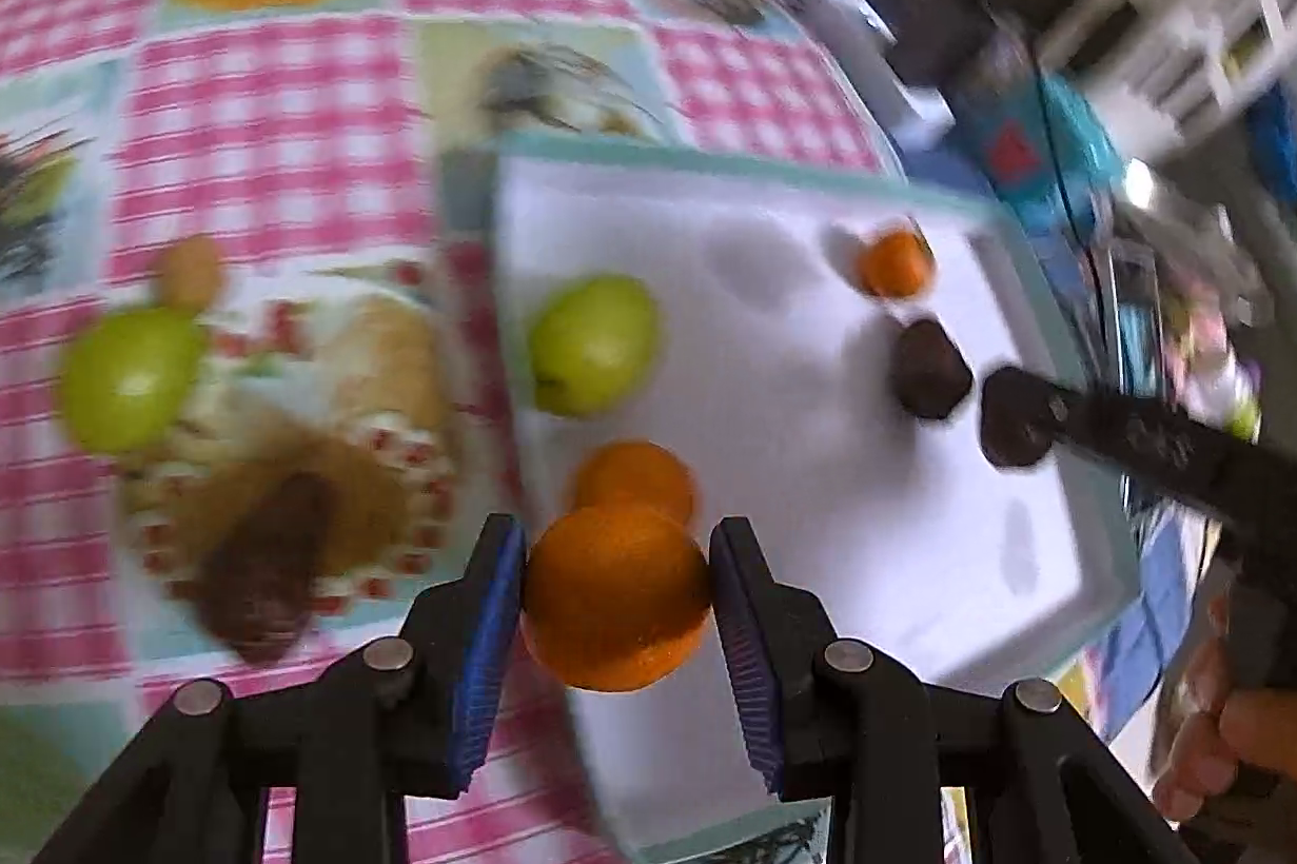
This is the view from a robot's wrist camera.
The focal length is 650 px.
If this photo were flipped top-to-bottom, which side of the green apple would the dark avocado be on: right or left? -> right
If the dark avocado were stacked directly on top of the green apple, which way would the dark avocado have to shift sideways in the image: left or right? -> left
